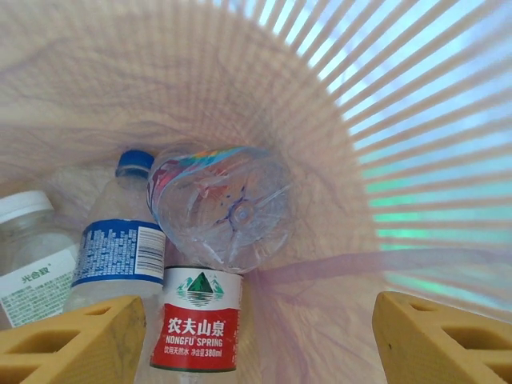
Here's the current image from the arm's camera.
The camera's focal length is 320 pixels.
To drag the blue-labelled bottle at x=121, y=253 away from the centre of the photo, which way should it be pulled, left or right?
left
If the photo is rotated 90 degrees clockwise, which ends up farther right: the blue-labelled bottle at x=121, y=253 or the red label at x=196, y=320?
the blue-labelled bottle
